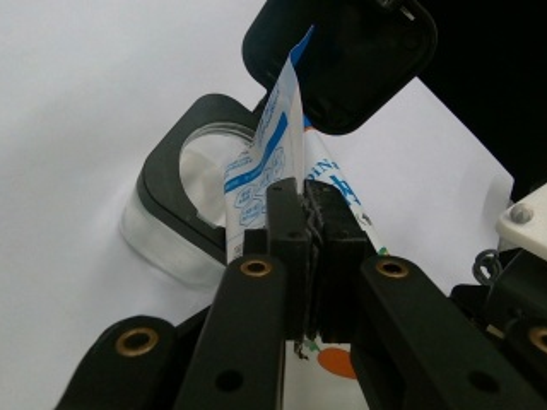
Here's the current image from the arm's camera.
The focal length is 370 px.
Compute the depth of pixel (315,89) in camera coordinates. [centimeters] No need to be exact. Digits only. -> 19
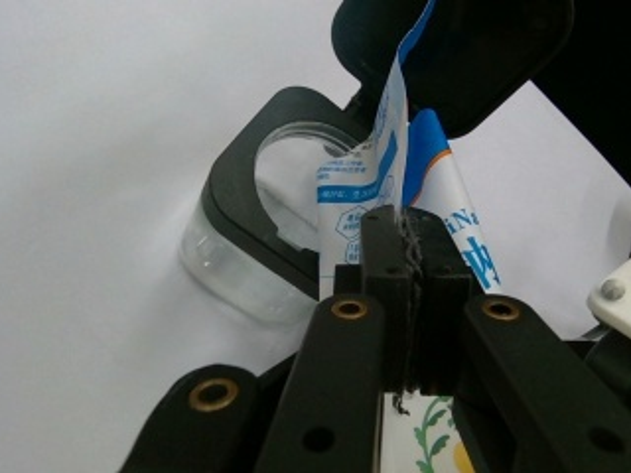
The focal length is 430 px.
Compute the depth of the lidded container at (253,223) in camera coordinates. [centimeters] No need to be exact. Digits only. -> 15
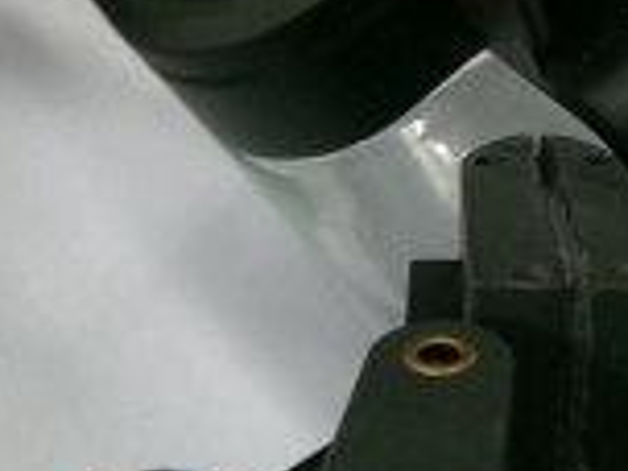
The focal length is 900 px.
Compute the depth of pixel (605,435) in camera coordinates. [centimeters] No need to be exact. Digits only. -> 8
